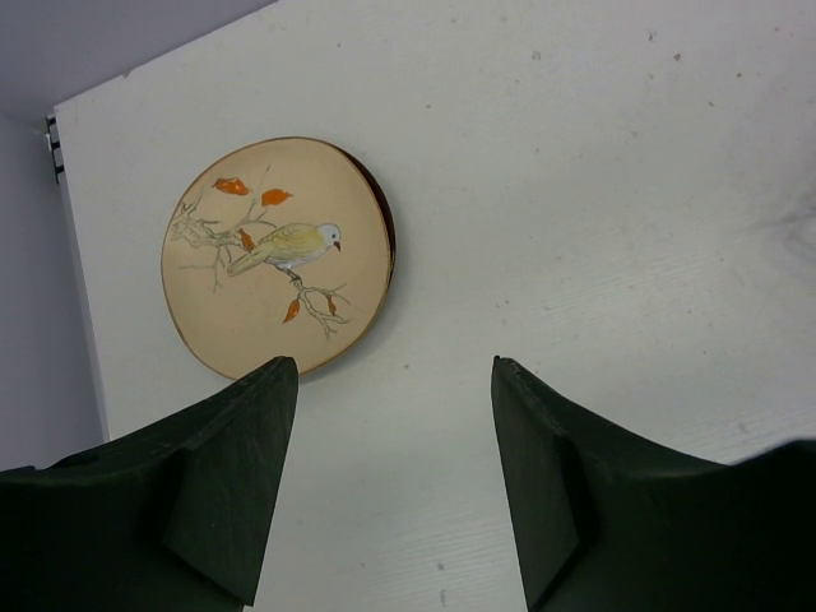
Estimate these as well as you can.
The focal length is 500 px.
How long is a straight line from the fingertips to the beige plate at [278, 249]? Answer: approx 0.294m
